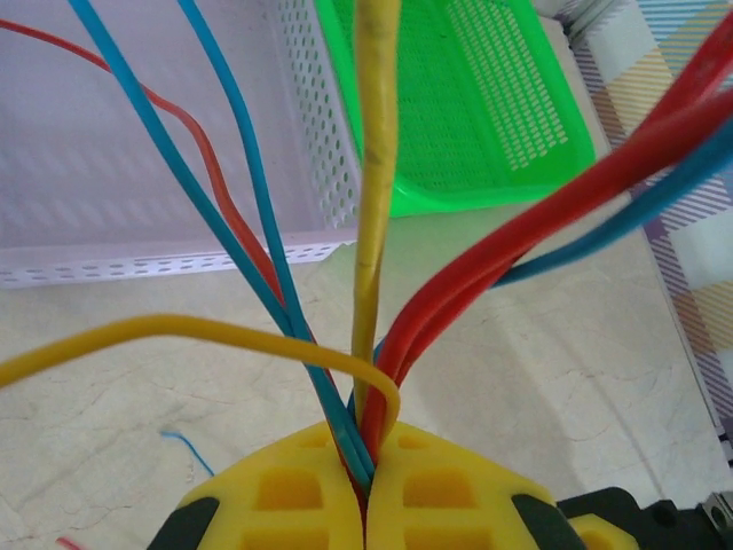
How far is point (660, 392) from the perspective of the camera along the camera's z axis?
51.9 cm

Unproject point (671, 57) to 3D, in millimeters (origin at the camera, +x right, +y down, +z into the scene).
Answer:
(445, -312, 635)

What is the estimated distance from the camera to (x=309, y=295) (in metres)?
0.380

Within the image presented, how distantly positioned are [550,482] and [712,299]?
0.395 metres

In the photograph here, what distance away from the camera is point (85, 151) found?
1.118ft

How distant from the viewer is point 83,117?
0.348 meters

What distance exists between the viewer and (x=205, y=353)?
331 mm

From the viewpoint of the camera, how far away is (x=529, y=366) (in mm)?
452

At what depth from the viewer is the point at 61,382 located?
11.40 inches

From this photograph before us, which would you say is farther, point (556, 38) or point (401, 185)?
point (556, 38)

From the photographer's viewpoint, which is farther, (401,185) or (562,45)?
(562,45)

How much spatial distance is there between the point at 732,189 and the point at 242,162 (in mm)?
620

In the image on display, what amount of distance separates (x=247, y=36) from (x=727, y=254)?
0.652 m

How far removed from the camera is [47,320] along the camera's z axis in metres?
0.298

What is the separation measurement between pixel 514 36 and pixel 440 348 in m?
0.357

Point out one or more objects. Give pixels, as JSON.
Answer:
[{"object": "cables", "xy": [378, 172]}]

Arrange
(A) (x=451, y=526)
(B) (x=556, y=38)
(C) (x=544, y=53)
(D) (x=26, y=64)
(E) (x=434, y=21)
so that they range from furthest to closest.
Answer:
(B) (x=556, y=38)
(E) (x=434, y=21)
(C) (x=544, y=53)
(D) (x=26, y=64)
(A) (x=451, y=526)

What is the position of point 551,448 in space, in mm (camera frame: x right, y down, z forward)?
(184, 165, 429)
